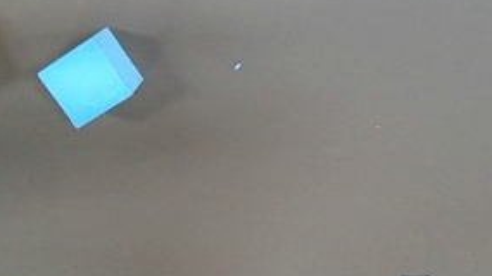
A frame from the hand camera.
**If you cut the photo in half but wanted to keep the light blue foam cube at [92, 78], which half would you keep, right or left? Format: JSON**
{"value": "left"}

**If the camera had to face away from the light blue foam cube at [92, 78], which way would it rotate, right or left? Format: JSON**
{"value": "right"}

